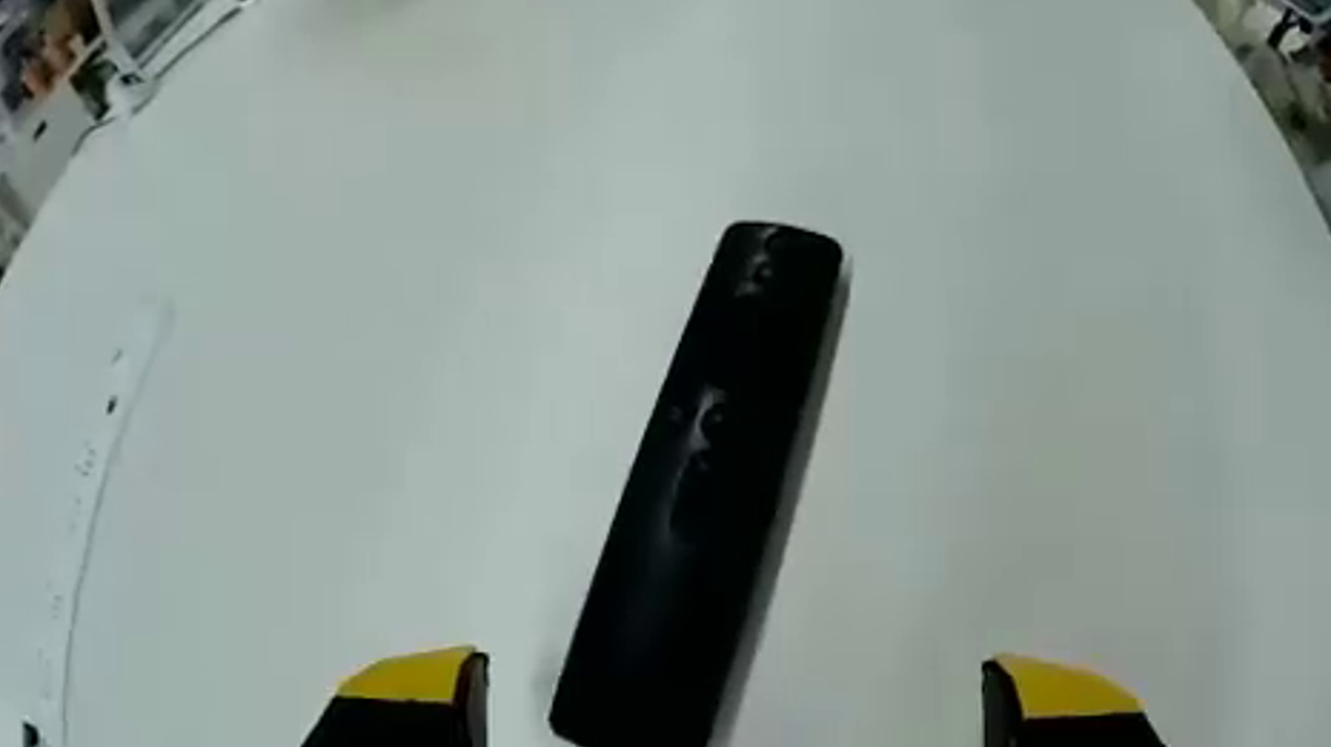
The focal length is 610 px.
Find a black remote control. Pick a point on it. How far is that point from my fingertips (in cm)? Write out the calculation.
Where the fingertips would meet: pixel (734, 598), depth ≈ 12.4 cm
Black remote control: pixel (665, 611), depth ≈ 13.1 cm
Ahead = object depth - fingertip depth = 13.1 - 12.4 = 0.7 cm
Right of the fingertips ≈ -1.6 cm
Down from the fingertips ≈ 0.6 cm
Straight-line distance = √(ahead² + right² + down²) = √(0.7² + (-1.6)² + 0.6²) = 1.8 cm
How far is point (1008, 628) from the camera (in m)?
0.137
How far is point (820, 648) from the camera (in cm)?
13.8
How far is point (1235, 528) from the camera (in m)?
0.142
